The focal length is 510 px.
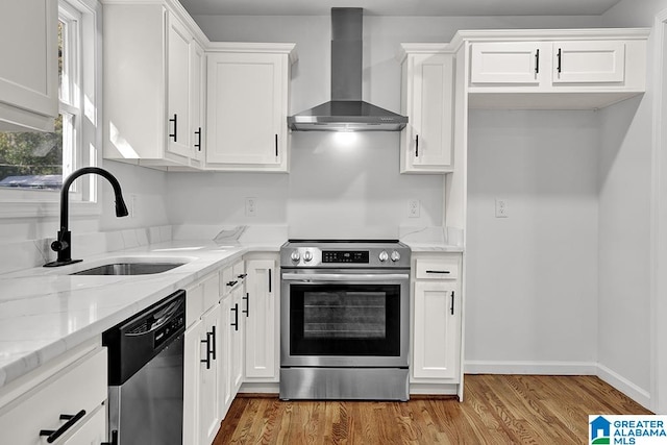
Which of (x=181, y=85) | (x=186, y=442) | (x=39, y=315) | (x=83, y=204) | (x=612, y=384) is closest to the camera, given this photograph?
(x=39, y=315)

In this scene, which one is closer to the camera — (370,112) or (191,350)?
(191,350)

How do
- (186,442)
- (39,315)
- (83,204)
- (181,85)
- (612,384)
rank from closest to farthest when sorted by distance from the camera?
(39,315)
(186,442)
(83,204)
(181,85)
(612,384)

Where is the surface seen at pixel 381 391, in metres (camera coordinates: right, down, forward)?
(0.30, 1.04, 3.17)

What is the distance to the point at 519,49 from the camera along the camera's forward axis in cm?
316

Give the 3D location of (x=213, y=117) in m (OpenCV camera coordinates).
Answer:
(-0.80, -0.70, 3.40)

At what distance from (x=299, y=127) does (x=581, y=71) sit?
181 centimetres

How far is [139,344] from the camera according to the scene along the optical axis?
1371 millimetres

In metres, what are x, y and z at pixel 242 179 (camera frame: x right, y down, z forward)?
(-0.67, -0.31, 3.74)

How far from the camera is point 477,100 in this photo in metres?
3.38

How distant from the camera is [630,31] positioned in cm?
311

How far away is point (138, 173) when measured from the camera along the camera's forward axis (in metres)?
3.14

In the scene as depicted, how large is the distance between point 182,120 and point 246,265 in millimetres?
933

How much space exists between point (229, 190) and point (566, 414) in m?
2.62

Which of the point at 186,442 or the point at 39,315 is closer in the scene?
the point at 39,315

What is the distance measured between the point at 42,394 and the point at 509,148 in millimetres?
3385

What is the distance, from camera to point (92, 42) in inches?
101

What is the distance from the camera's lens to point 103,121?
8.68 feet

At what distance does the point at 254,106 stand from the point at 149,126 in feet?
3.01

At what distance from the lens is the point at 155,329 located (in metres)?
1.50

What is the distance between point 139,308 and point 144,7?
1.88 m

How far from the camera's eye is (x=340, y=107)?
3492 mm

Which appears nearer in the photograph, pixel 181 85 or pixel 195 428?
pixel 195 428
